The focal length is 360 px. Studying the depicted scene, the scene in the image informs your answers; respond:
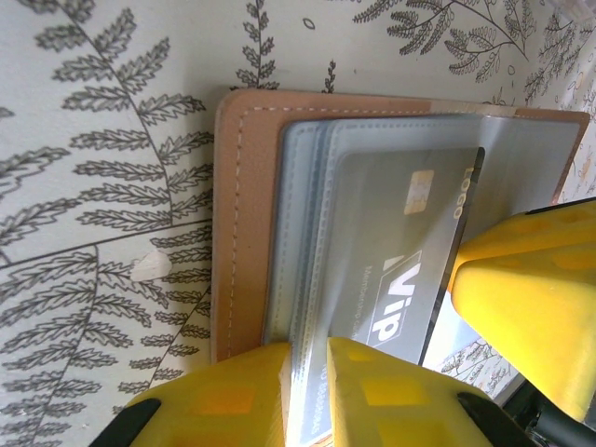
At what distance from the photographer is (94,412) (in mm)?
70

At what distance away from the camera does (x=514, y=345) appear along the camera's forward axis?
0.096 metres

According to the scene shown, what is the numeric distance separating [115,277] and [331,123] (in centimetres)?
5.0

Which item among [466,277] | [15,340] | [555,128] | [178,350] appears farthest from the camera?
[555,128]

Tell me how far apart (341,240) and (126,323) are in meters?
0.048

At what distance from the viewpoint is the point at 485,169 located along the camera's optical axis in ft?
0.386

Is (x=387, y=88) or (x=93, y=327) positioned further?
(x=387, y=88)

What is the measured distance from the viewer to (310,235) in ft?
0.262

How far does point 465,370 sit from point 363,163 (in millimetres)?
193

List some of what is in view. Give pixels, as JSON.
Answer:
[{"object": "clear inner pocket", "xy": [303, 233]}]

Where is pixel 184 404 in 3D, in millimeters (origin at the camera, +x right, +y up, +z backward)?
(-20, -31, -62)

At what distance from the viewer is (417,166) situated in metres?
0.094

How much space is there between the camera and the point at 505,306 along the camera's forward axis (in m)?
0.098

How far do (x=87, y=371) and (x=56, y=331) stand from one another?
0.035 feet

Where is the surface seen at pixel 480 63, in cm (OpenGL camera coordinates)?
(6.0, 5.4, -12.1)

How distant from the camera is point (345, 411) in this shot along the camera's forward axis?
2.36 inches

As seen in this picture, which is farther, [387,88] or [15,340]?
[387,88]

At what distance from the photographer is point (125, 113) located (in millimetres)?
57
